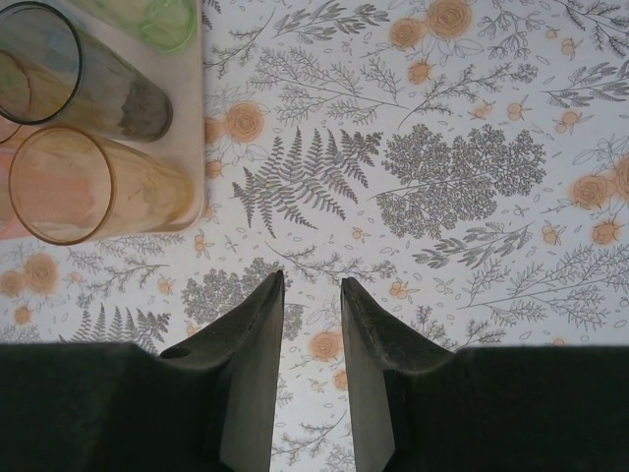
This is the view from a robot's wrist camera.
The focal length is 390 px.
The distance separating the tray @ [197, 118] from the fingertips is 30.3 cm.
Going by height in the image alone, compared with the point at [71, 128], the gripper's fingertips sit lower.
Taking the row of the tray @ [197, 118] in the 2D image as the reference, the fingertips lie below it.
